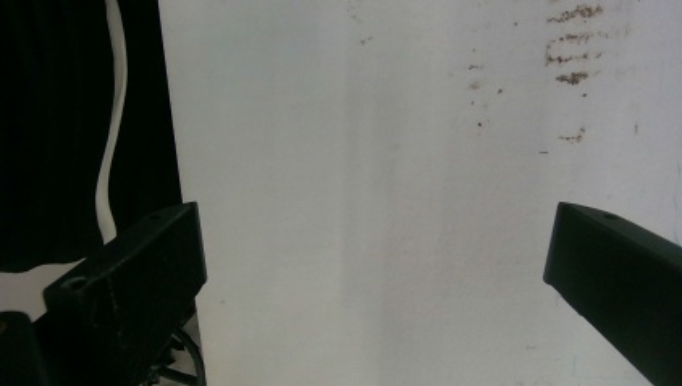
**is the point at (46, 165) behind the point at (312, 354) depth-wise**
Yes

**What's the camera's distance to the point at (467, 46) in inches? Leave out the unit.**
7.8

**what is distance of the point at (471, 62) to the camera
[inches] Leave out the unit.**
7.9

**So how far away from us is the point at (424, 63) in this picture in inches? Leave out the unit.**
8.0

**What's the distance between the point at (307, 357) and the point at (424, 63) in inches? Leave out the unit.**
8.0

